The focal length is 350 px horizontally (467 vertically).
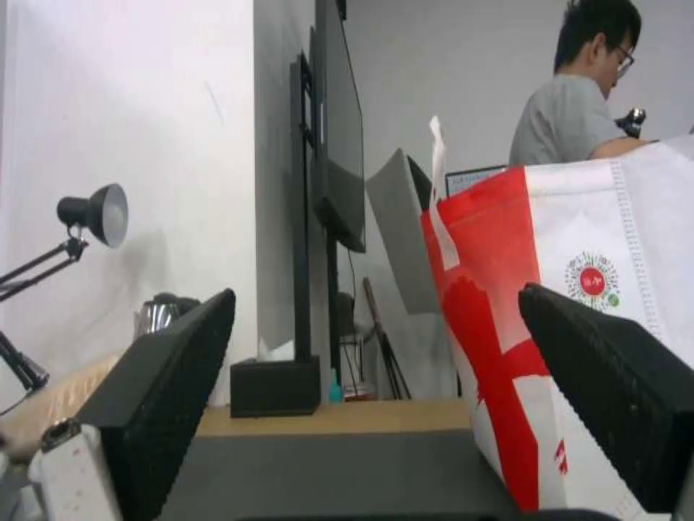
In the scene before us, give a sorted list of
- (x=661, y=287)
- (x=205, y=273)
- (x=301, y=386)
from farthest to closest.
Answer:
(x=205, y=273) > (x=301, y=386) > (x=661, y=287)

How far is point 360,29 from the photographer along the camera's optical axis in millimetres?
3595

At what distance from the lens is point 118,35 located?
1.116 m

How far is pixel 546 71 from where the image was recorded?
9.980 ft

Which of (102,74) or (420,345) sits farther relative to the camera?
(420,345)

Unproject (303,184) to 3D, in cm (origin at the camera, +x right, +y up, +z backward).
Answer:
(-14.3, 18.5, -112.7)

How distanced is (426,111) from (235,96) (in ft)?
8.593

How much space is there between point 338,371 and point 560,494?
1.347 meters

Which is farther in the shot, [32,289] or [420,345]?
[420,345]

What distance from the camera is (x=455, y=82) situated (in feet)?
10.746

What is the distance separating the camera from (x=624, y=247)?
33.2cm

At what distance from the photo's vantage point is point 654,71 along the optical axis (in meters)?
2.994

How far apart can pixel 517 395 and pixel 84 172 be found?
1290 millimetres

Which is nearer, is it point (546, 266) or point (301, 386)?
point (546, 266)

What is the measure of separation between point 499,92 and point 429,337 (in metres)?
1.829

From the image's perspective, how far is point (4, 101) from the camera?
3.772 feet

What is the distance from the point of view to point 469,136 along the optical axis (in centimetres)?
318.0

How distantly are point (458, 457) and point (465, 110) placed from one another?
3087mm

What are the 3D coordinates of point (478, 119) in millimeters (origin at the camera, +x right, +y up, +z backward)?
(1180, 971, -3172)

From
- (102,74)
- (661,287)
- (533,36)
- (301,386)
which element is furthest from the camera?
(533,36)

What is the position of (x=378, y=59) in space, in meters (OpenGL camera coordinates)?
(0.298, 1.523, -3.518)

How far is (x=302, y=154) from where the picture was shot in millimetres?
1126

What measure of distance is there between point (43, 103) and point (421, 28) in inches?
124.51
